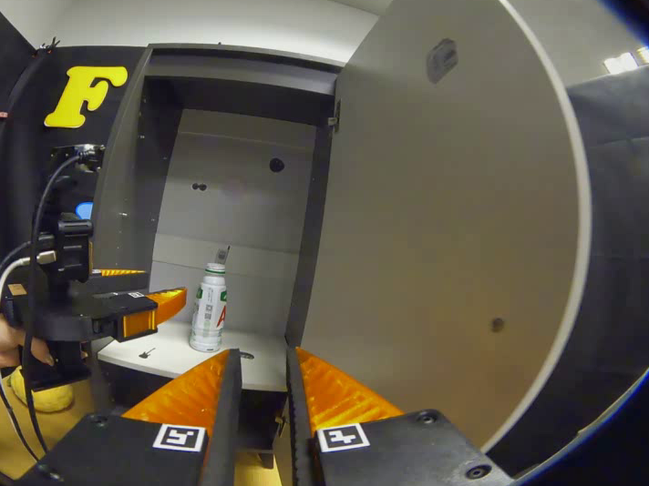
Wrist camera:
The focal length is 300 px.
pixel (277, 233) depth from viewpoint - 68.0 centimeters
pixel (286, 37) depth from viewpoint - 107.3 centimeters
pixel (227, 58) depth from viewpoint - 40.0 centimeters
pixel (154, 137) depth from viewpoint - 48.2 centimeters
